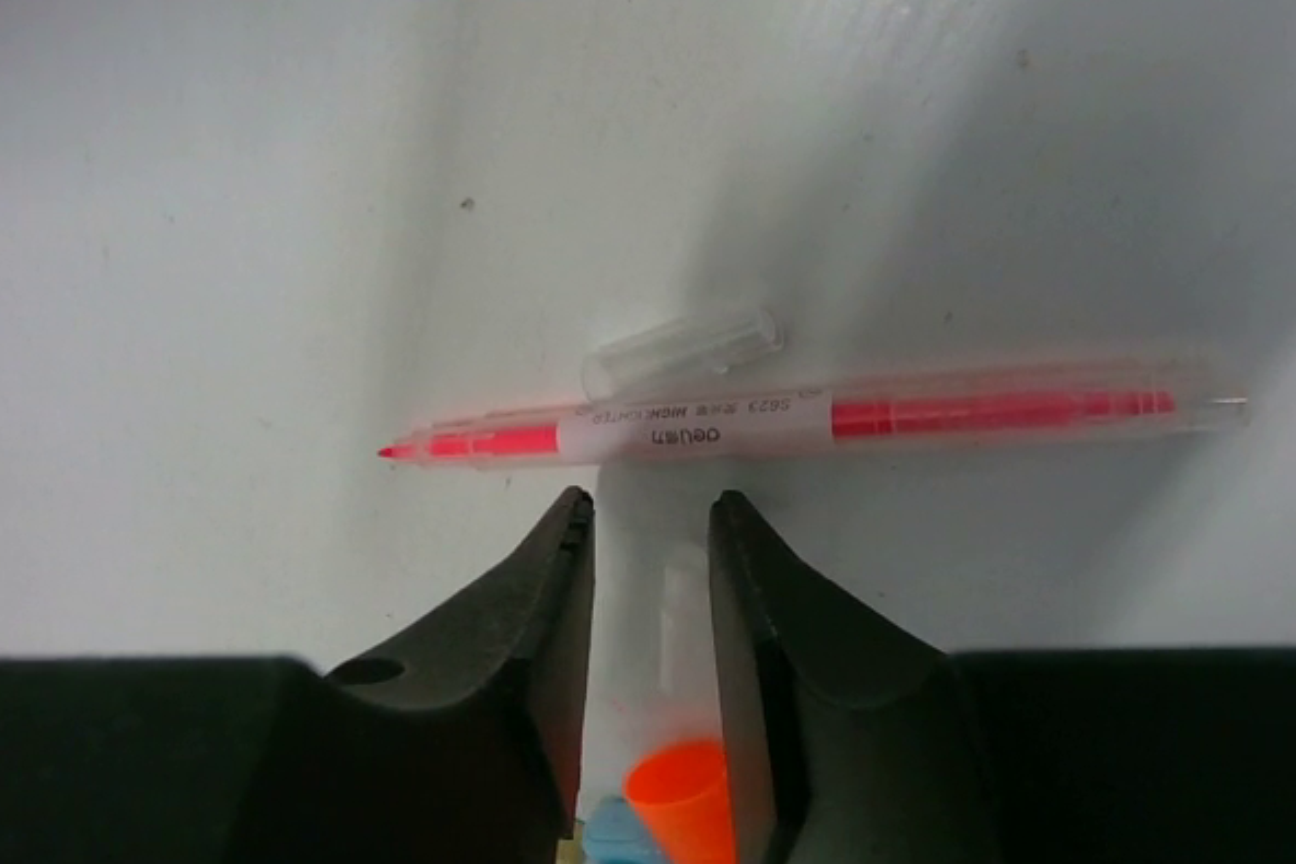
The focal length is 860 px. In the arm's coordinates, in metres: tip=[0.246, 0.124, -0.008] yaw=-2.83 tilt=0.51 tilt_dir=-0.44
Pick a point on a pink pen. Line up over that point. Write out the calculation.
Pink pen: pixel (828, 423)
Going straight down, the gripper lands at: (667, 487)
Gap right in the image ≈ 0.028 m
Gap up in the image ≈ 0.022 m
Image right, in the arm's axes = (cos(yaw), sin(yaw)) = (cos(-2.83), sin(-2.83)) = (-0.952, -0.307)
Image up, in the arm's axes = (-sin(yaw), cos(yaw)) = (0.307, -0.952)
Move = gap right * image right + gap up * image up = 0.028 * (-0.952, -0.307) + 0.022 * (0.307, -0.952) = (-0.020, -0.030) m
Goal = tip + move = (0.246, 0.124) + (-0.020, -0.030) = (0.226, 0.094) m
Distance to move = sqrt((-0.020)^2 + (-0.030)^2) = 0.036 m
Lined up before the move (within 0.02 m)? 0.036 >= 0.02, so no
